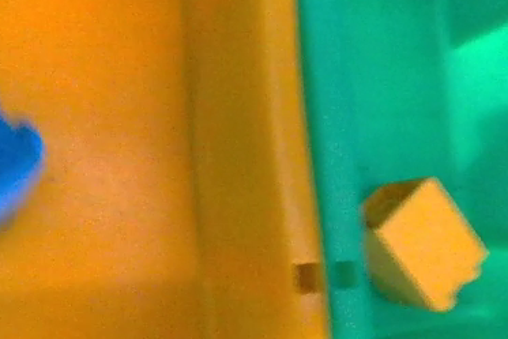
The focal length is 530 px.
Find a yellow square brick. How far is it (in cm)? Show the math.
Pixel: (425, 251)
Edge pixels: (377, 189), (455, 302)
Size in pixels = sqrt((455 - 377)**2 + (302 - 189)**2) = 137 px
True size ~ 5.1 cm
Distance = focal length * true size / size in pixels = 530 * 5.1 / 137 = 19.7 cm
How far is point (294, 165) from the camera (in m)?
0.13
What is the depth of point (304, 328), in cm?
12.3
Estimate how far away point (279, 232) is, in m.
0.13
